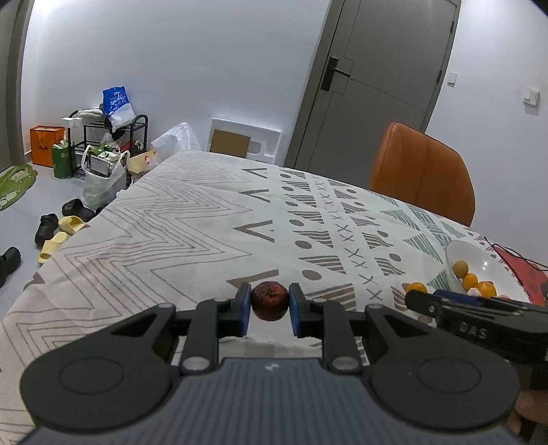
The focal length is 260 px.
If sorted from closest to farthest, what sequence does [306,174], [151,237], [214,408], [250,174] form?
[214,408] → [151,237] → [250,174] → [306,174]

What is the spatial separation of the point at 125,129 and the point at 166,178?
1.484 meters

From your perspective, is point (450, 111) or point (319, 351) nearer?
point (319, 351)

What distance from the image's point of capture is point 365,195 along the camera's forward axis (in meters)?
0.448

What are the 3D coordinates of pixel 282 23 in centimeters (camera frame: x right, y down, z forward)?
(6.8, -124.4, 117.3)

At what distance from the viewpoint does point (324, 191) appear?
412 mm

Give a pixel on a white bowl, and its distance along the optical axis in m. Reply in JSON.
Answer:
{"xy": [480, 253], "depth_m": 0.308}

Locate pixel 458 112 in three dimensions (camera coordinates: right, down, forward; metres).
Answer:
(1.141, -0.707, 1.117)

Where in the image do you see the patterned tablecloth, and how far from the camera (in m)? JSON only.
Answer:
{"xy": [178, 233], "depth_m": 0.238}

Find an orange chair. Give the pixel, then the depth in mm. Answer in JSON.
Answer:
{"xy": [425, 168], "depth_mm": 707}

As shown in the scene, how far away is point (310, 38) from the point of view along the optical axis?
122.5 cm

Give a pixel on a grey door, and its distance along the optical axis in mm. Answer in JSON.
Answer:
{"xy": [380, 79], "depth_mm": 1326}

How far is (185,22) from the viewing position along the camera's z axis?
3.791 feet

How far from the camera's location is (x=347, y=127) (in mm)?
1524

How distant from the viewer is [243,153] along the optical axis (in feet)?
5.231

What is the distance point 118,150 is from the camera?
1330mm

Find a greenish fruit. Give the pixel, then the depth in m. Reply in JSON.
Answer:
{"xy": [460, 268], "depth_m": 0.277}

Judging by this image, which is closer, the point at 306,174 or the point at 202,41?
the point at 306,174

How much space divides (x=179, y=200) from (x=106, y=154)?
1393 millimetres

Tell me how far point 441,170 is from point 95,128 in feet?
6.800

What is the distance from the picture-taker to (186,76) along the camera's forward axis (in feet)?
4.483

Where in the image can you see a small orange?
(416, 287)

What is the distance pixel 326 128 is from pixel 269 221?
1443 millimetres
